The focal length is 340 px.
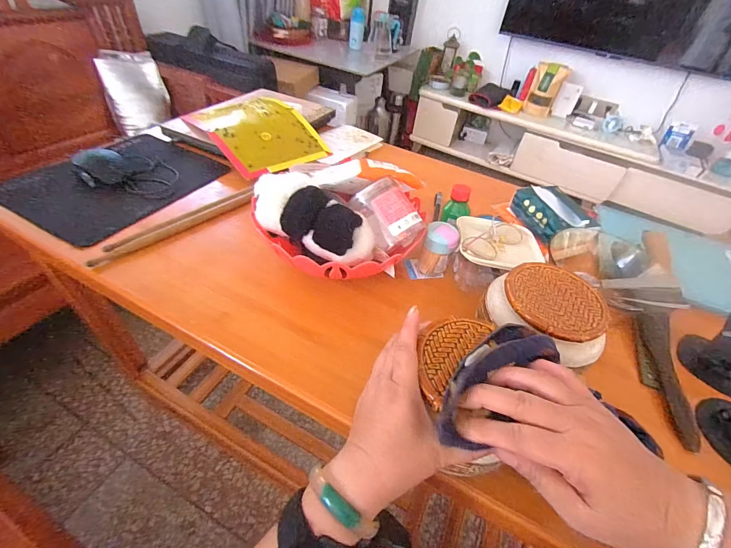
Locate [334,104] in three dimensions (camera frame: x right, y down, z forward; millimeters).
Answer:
(-157, -844, 1675)

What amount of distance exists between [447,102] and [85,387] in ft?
7.201

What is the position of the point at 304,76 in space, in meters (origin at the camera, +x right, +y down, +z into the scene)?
(-0.287, -0.930, 1.581)

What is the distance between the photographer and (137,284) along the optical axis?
17.57 inches

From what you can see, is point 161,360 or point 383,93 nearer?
point 161,360

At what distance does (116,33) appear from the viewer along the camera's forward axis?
1.280 metres

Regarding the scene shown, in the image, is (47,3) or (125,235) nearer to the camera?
(125,235)

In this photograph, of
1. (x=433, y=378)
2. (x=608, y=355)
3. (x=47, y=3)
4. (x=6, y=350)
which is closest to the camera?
(x=433, y=378)

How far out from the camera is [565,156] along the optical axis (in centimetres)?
183.5

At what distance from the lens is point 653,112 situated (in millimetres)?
1829

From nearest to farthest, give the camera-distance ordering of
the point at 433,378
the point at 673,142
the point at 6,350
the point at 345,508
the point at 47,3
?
the point at 345,508, the point at 433,378, the point at 6,350, the point at 47,3, the point at 673,142

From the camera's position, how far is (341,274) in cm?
43.0

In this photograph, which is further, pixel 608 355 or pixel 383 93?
pixel 383 93

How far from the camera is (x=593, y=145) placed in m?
1.865

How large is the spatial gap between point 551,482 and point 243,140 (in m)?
0.694

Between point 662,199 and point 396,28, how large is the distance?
65.50 inches

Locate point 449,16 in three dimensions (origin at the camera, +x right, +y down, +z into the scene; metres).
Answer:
(0.527, -1.621, 2.118)

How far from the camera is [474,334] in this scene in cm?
31.9

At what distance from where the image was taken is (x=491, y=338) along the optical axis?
295 millimetres

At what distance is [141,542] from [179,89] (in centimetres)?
159.3

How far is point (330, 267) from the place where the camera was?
41.7 cm

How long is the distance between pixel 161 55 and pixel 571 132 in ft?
6.780

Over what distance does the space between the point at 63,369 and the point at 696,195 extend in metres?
2.717
